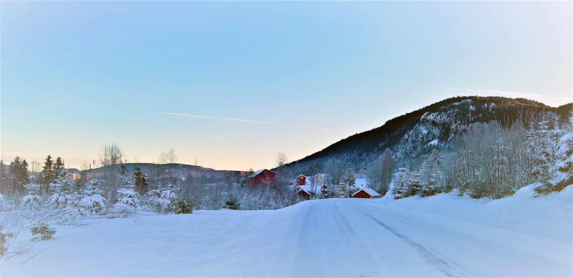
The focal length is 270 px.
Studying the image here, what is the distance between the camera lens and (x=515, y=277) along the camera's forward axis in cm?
425

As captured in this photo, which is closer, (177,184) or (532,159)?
(532,159)

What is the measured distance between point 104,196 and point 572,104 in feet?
79.8

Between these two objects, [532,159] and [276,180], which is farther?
[276,180]

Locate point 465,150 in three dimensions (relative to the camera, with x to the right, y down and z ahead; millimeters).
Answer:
(14895, 980, 22156)

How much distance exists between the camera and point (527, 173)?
14.7m

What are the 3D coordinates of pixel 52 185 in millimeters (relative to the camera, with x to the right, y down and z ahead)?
(-16618, 3336, 18922)

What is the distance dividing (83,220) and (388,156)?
70.9 metres

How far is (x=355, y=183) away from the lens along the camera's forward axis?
7256 centimetres

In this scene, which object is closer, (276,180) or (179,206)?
(179,206)

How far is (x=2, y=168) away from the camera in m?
11.1

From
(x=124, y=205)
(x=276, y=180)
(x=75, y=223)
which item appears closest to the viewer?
(x=75, y=223)

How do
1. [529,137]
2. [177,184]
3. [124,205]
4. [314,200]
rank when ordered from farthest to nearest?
[314,200] → [177,184] → [529,137] → [124,205]

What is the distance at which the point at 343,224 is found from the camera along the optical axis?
10.6 metres

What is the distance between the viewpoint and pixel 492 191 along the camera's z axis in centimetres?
1573

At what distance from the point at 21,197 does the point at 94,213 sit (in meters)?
2.82

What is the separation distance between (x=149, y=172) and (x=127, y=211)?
31.3 m

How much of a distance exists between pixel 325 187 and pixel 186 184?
34.8 meters

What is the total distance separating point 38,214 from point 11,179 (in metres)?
6.57

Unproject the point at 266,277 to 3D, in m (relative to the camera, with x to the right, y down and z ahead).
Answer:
(-0.31, 2.20, 4.23)

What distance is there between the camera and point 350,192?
64.0 m

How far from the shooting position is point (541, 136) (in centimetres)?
1434

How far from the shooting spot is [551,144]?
42.8 ft
